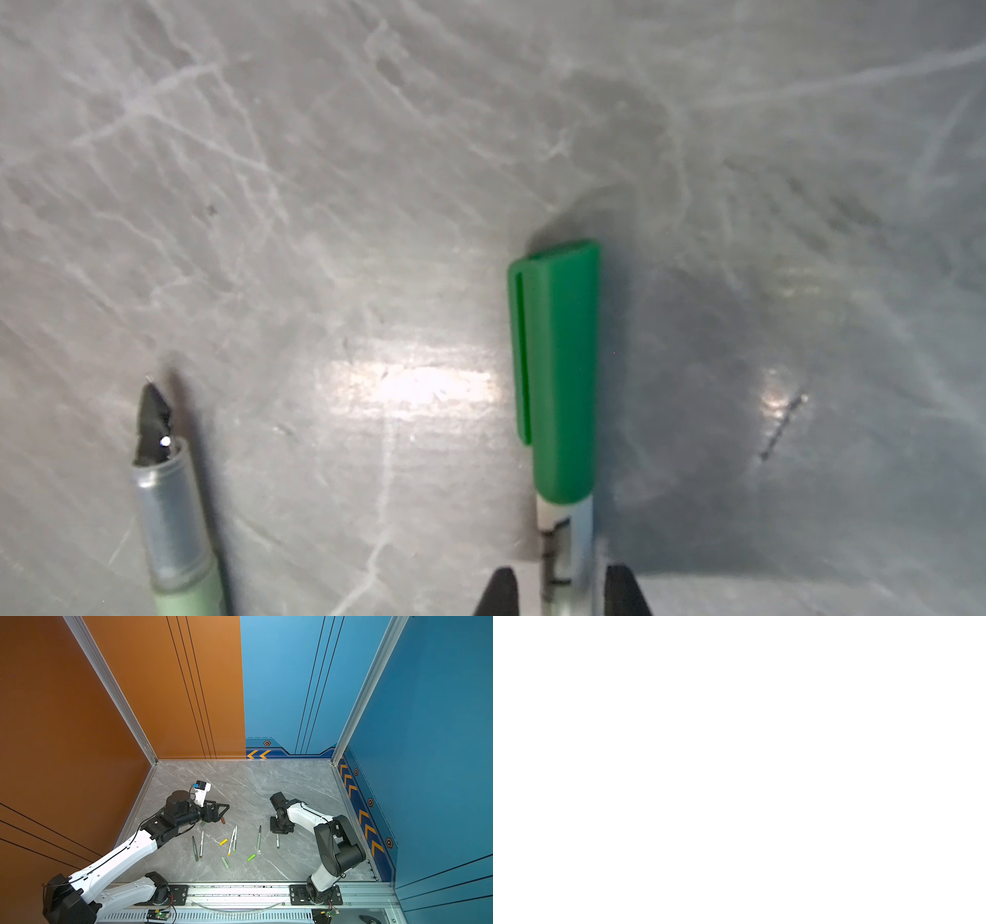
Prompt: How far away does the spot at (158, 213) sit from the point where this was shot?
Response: Approx. 9.7 centimetres.

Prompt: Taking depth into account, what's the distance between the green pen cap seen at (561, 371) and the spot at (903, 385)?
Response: Approx. 5.6 centimetres.

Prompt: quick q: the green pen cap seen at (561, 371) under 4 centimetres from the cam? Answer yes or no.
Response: No.

